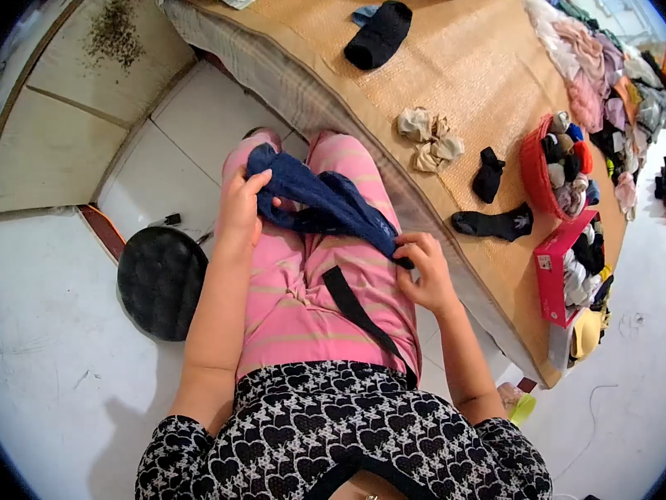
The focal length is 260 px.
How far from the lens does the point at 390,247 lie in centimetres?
40.3

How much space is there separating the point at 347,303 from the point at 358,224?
0.12 m

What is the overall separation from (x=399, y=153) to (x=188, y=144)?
82.1 cm

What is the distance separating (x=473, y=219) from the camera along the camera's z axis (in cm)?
48.1

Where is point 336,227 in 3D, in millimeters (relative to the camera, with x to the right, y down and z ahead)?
(5, -34, 395)

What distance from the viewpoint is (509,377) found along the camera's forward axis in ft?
3.85

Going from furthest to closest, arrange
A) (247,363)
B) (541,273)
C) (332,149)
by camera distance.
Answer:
(541,273), (332,149), (247,363)

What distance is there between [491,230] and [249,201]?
50.4 centimetres

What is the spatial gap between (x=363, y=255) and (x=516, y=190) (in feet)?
1.45

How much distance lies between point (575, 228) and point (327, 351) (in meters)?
0.72

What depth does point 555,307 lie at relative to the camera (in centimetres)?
50.4

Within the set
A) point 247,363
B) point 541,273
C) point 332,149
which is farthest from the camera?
point 541,273

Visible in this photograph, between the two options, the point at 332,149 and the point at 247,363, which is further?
the point at 332,149

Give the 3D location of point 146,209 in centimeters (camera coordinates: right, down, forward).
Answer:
(-72.8, -15.5, 79.7)

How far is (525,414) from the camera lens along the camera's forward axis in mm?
948

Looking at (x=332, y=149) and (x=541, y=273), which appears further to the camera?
(x=541, y=273)

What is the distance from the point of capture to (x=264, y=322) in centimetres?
37.0

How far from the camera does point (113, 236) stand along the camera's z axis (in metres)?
0.72

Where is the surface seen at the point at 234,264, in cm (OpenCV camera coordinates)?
(-12.8, 1.9, 31.7)

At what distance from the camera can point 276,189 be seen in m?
0.36

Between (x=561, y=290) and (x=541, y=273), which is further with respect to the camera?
(x=541, y=273)

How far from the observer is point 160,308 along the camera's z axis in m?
0.56

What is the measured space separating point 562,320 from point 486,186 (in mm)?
465
